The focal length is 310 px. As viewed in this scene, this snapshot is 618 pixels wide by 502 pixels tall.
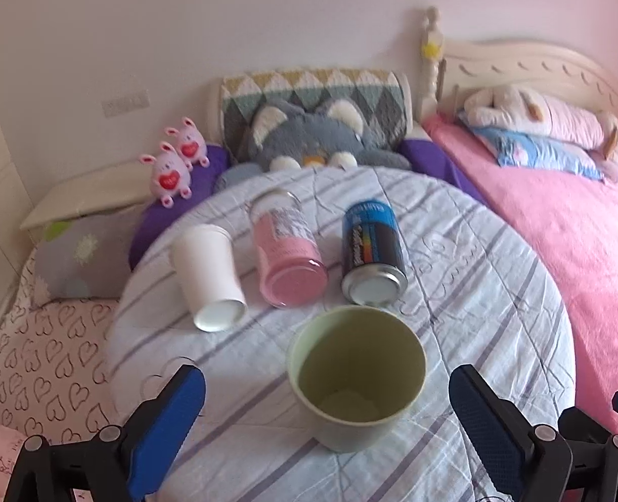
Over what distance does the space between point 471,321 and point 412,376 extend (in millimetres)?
156

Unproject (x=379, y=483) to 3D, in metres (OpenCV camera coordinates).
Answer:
(0.050, 0.169, 0.178)

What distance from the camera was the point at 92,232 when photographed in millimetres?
917

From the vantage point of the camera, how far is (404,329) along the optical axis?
175 mm

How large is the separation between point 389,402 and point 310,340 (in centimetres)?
8.5

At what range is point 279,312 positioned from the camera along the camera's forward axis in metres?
0.308

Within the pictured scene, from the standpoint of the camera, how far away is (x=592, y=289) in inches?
18.57

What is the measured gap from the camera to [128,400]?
0.766 feet

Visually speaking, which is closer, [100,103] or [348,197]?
[348,197]

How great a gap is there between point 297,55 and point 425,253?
41.02 inches

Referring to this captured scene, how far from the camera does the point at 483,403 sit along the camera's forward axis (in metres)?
0.077

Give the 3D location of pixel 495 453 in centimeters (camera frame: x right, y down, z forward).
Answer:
(5.4, 5.8, 6.4)

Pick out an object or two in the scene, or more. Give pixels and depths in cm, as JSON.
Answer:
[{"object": "striped cloth", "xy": [484, 261], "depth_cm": 34.6}, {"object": "green cup", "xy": [357, 382], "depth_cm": 23.1}]

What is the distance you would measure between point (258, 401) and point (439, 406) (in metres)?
0.153

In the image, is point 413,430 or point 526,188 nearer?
point 413,430

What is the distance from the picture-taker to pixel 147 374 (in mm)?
253

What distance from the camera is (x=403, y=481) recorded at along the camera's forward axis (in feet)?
0.577
